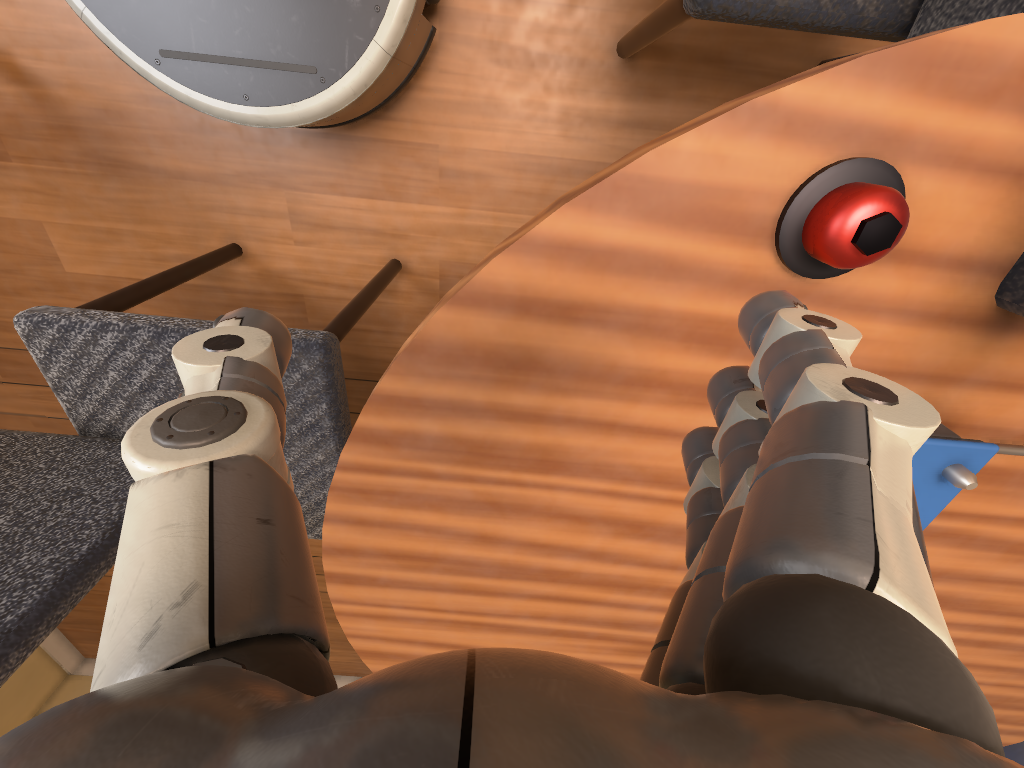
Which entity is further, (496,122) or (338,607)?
(496,122)

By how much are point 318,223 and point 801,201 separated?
1.047 metres

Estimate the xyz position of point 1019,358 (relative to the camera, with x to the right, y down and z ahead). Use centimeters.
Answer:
(42.5, -2.1, 34.8)

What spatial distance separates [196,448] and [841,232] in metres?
0.345

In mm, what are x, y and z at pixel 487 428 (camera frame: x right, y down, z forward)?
(-24, 43, 400)

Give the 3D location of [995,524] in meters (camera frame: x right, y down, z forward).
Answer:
(0.530, 0.154, 0.455)

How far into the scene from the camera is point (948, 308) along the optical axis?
32.6cm

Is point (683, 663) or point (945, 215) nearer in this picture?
point (683, 663)

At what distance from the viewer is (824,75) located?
0.821 ft

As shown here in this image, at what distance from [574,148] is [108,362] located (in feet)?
3.149

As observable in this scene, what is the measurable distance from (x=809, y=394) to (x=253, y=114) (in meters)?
0.900

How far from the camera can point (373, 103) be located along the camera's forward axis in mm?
788

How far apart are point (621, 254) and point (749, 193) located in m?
0.092

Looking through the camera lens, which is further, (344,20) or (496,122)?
(496,122)

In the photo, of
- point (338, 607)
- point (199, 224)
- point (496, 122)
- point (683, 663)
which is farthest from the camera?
point (199, 224)

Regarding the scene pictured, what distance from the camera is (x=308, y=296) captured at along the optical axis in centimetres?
113.3

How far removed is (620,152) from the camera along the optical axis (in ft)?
3.064

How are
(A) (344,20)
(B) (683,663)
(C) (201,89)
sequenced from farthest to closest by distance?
1. (C) (201,89)
2. (A) (344,20)
3. (B) (683,663)

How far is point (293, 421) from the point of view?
704 mm

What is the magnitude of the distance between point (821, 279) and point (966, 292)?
0.374 ft

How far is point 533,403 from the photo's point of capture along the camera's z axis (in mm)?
383

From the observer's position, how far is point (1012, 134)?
0.264 m

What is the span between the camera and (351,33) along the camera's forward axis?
631 millimetres
